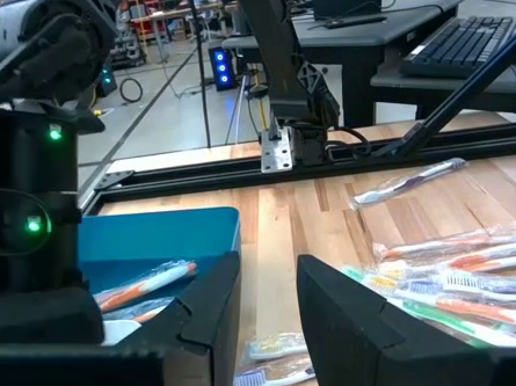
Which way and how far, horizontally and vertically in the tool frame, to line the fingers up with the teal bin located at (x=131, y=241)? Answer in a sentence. The sideways and vertical offset from the gripper's axis to the teal bin located at (x=131, y=241) is 14 cm left and 16 cm down.
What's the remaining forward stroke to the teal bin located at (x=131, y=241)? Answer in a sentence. Along the gripper's pointing direction, the teal bin located at (x=131, y=241) lies ahead of the fingertips by 34 cm.
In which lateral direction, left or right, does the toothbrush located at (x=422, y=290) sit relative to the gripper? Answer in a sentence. To line up with the toothbrush located at (x=422, y=290), the gripper must shift right.
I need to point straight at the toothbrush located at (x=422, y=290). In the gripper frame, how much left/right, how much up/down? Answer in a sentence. Aligning the claw with the toothbrush located at (x=422, y=290) in the end effector's frame takes 17 cm right and 15 cm down.
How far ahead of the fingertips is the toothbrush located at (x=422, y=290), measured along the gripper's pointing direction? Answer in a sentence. Moving straight along its axis, the tool tip reaches the level of the toothbrush located at (x=422, y=290) after 21 cm.
